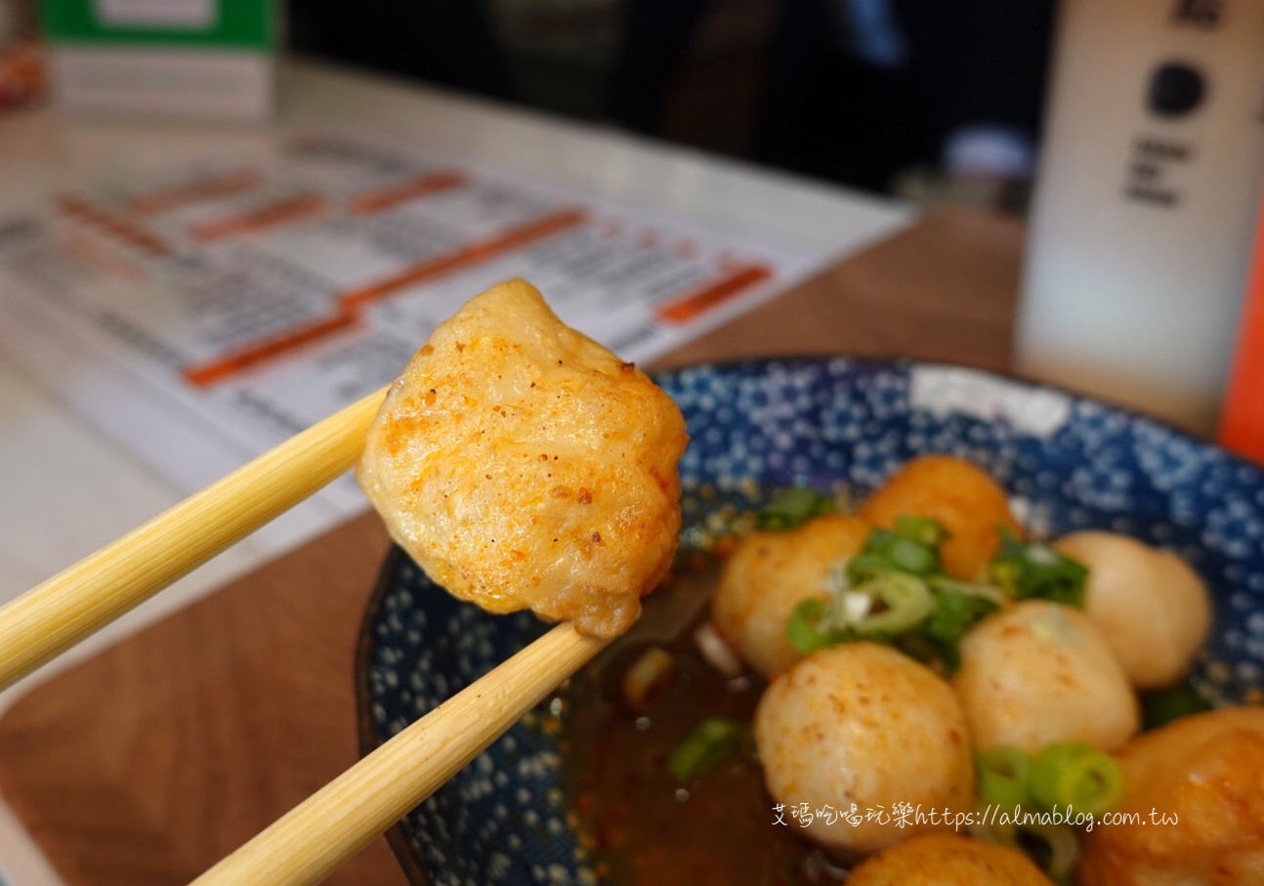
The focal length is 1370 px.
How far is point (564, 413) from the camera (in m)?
0.140
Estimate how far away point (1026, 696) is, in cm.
16.0
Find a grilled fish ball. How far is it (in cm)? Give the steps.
Position in the image: (529, 465)
Endpoints: (429, 341), (639, 611)
Apparent size = √((639 - 429)² + (611 - 341)²) = 342 px
True size ≈ 3.5 cm
Depth = focal length × true size / apparent size = 1370 × 3.5 / 342 = 14.0 cm
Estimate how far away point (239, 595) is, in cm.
19.7
